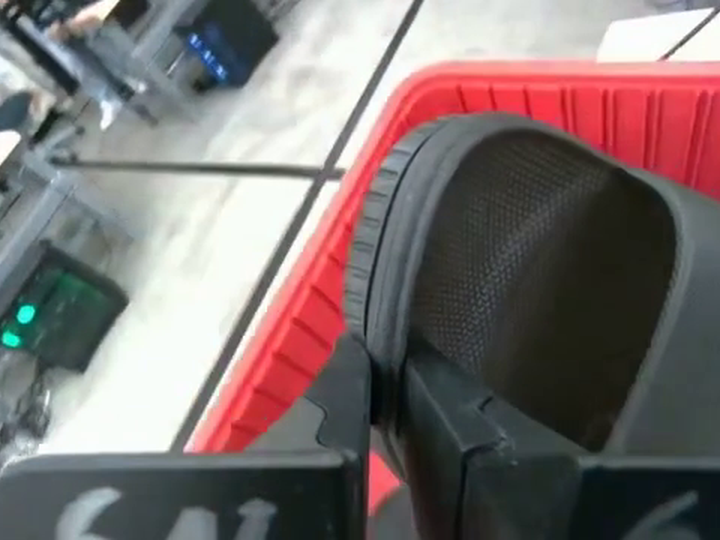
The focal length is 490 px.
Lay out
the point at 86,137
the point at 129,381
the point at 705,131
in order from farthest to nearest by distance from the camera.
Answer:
the point at 86,137, the point at 129,381, the point at 705,131

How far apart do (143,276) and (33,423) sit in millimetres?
942

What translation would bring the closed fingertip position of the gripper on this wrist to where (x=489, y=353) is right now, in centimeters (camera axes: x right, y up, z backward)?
(2.7, -0.1, -1.5)

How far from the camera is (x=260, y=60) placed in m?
3.383

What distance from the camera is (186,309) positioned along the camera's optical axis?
236.4 cm

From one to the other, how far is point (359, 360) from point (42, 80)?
6.351 meters

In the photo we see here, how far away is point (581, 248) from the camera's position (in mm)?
130

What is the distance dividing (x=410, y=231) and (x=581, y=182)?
0.056 m

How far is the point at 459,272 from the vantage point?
11.6cm

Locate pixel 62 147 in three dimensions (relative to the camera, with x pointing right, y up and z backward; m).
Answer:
(-2.933, 1.204, -4.653)

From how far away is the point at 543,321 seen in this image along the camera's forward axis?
0.131 metres

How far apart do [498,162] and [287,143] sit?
2700mm

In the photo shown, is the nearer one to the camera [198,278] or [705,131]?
[705,131]

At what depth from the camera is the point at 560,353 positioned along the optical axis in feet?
0.443

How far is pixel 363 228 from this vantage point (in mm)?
102

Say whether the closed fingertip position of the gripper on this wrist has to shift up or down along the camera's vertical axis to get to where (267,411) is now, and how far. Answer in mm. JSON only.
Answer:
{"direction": "down", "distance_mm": 100}

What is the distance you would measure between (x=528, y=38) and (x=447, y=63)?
2014 millimetres

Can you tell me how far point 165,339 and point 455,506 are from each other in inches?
97.17

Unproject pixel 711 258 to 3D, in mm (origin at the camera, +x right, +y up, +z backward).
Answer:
(83, 3, -117)

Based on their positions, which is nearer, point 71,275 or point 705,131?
point 705,131

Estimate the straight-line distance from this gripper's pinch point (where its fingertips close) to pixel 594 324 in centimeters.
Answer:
6.5

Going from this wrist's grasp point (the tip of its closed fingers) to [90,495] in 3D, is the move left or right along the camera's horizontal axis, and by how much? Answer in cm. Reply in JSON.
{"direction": "left", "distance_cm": 2.5}

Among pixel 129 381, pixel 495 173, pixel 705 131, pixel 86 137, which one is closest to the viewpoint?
pixel 495 173

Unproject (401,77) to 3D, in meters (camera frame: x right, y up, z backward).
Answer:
(0.208, 0.982, -2.490)

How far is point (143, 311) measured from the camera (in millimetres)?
2537

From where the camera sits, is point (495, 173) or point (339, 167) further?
point (339, 167)

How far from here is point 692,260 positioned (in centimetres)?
11.5
